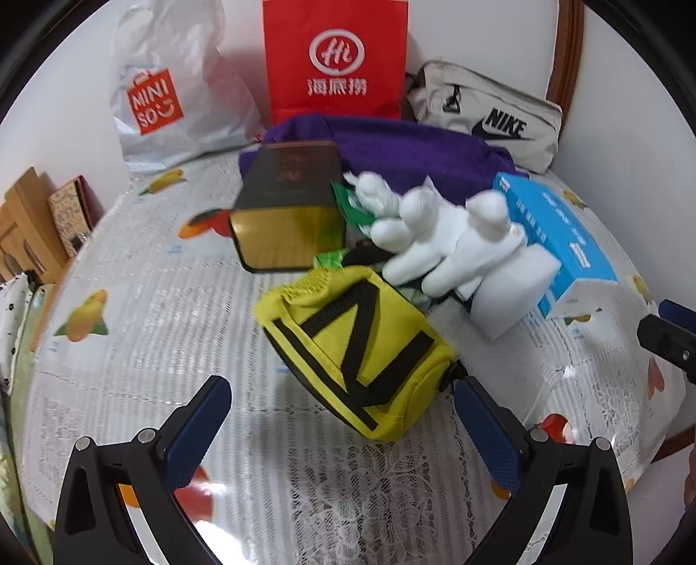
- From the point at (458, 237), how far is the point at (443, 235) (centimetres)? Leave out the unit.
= 0.9
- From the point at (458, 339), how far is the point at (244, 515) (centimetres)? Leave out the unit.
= 17.5
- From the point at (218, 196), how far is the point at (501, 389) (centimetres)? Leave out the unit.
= 33.7
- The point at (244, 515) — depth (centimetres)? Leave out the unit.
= 10.3
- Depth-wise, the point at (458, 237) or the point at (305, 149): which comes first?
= point at (458, 237)
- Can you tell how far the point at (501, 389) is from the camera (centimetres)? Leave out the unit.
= 15.0
